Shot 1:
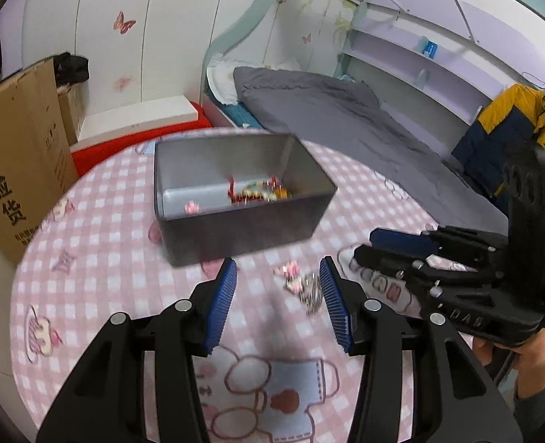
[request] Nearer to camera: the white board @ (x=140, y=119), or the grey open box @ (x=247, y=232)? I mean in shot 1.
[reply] The grey open box
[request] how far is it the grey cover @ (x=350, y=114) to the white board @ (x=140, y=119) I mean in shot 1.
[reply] 1.065 m
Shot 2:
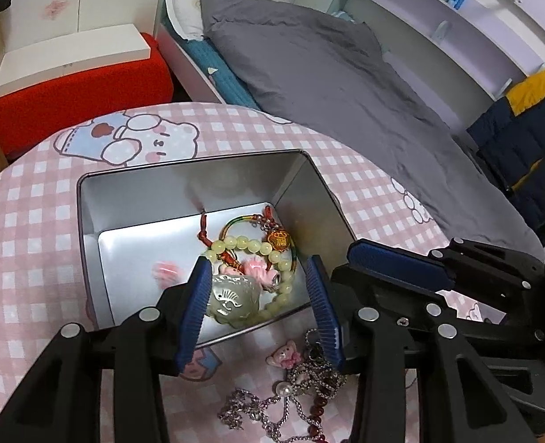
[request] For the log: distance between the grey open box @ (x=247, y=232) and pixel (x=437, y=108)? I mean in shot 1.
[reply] 1.601 m
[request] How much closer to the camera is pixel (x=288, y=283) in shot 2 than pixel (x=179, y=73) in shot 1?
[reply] 0.827 m
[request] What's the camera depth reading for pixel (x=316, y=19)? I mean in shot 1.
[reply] 1.107 m
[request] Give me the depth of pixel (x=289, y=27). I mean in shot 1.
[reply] 1.091 m
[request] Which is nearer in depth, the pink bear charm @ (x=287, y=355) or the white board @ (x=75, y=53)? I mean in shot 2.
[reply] The pink bear charm
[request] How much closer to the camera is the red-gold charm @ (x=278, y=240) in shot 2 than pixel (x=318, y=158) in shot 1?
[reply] 0.132 m
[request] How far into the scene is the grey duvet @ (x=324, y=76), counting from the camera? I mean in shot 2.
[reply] 0.842 m
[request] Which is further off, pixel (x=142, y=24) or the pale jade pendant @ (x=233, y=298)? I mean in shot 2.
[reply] Pixel (x=142, y=24)
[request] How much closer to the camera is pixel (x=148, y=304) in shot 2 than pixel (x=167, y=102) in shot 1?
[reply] 0.889 m
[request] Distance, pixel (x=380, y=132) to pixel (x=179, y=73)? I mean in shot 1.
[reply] 1.164 m
